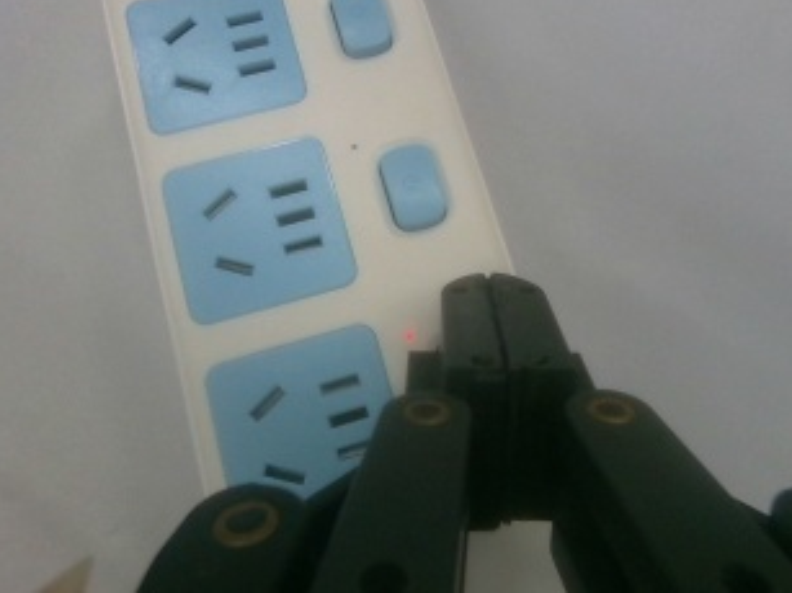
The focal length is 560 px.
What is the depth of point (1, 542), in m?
0.126
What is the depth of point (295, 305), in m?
0.111
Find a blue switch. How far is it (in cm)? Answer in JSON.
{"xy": [359, 14], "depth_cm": 12.4}
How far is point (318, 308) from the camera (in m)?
0.112
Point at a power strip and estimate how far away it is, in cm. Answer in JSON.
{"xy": [318, 204], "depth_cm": 11.6}
